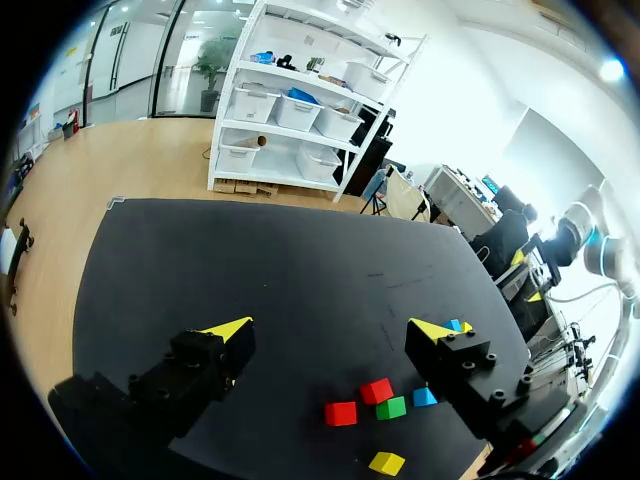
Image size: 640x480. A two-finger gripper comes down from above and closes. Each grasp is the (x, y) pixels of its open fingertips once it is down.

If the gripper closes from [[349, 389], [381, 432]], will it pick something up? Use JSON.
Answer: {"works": false, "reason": "slips"}

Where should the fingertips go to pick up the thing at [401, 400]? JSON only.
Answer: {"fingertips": [[359, 381], [390, 423]]}

